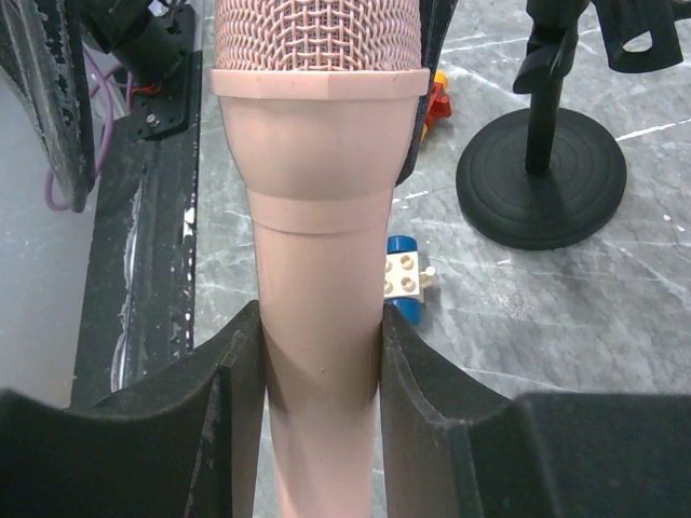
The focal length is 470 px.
1. From where this photo was taken, how far away is the spot at pixel column 578, row 260? Answer in a sentence.
The camera is 12.4 in from the spot at pixel column 578, row 260.
2. Is it more than 1.9 in from the camera to the spot at pixel column 229, row 23? Write 1 for yes and 0 for no.
1
3. Check whether the spot at pixel column 44, row 169 lies at a greater depth than the spot at pixel column 527, row 159. Write 1 for yes and 0 for no.
1
4. I want to know how far the spot at pixel column 183, row 189 is from the camera. Tell me briefly.
Somewhere near 18.2 in.
5. Between the spot at pixel column 341, row 309 and the spot at pixel column 577, row 307, which is further from where the shot was taken? Answer in a sentence.
The farther one is the spot at pixel column 577, row 307.
